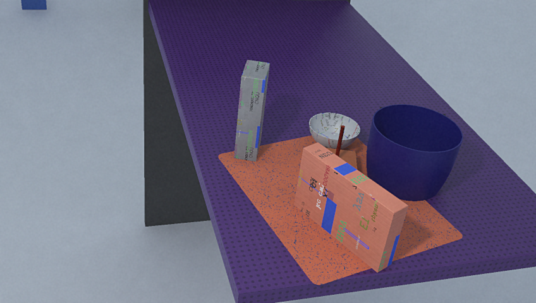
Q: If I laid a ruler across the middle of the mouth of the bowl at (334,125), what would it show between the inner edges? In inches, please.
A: 3.3
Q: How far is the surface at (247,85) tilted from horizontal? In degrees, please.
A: 90
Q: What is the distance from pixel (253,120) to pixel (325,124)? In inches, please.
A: 7.0
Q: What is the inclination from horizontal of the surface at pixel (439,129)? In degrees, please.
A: 89
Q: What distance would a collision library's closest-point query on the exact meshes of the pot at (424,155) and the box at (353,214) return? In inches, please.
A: 3.9
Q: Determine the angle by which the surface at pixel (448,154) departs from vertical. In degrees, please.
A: 0
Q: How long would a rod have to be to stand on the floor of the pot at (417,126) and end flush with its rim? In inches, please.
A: 3.7
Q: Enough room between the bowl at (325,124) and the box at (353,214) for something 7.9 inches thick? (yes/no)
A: no
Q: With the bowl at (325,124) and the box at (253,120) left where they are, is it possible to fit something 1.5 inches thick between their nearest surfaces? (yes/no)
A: yes
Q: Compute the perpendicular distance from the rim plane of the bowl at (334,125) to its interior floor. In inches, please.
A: 1.1
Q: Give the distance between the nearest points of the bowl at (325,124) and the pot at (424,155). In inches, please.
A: 1.1
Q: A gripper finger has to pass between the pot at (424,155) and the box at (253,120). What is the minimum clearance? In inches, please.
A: 6.6
